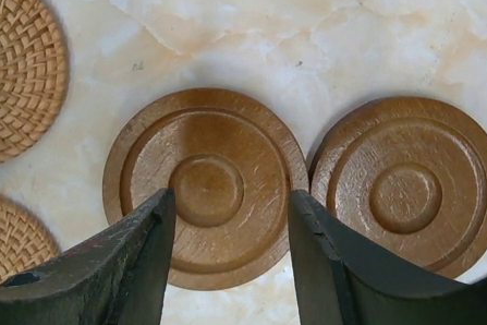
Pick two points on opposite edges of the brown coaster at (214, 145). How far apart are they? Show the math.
Actual size ≈ 11.1 cm
Opposite edges: (136, 115), (282, 256)
Apparent size = √((282 - 136)² + (256 - 115)²) = 203 px
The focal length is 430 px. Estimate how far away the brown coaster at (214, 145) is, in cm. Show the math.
Distance from the camera = focal length · actual size / apparent size = 430 · 11.1 / 203 = 23.5 cm
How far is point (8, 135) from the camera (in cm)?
22.4
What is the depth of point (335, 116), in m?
0.236
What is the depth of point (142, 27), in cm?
22.7
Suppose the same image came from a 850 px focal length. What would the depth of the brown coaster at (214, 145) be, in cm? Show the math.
Distance from the camera = focal length · actual size / apparent size = 850 · 11.1 / 203 = 46.5 cm
